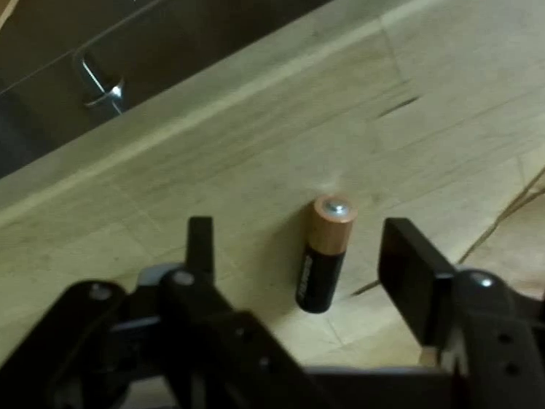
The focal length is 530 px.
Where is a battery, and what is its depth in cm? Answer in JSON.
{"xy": [331, 209], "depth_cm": 17.8}
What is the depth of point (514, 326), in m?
0.10
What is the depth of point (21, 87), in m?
0.38
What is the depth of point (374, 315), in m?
0.23
